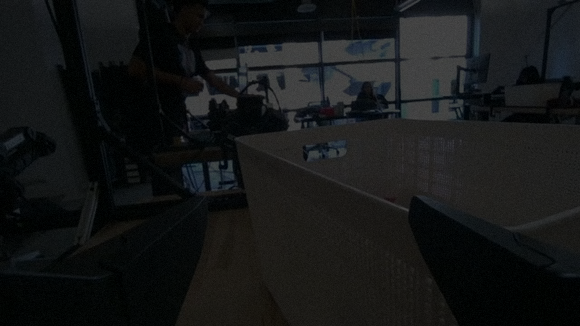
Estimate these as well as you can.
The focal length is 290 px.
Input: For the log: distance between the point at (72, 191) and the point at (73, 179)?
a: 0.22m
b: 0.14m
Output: b
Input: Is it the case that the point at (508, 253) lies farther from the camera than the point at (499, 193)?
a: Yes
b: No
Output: b
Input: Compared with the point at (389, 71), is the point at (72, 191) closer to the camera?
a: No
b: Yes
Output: b
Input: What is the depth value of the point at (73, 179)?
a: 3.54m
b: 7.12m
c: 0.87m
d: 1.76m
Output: a
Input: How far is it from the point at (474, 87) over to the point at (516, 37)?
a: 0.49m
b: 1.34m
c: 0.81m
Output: c
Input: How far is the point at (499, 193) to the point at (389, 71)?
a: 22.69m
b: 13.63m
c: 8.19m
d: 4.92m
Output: d
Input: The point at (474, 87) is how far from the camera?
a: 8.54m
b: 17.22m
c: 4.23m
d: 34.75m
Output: c
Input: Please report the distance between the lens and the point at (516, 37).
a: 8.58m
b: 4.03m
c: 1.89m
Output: b
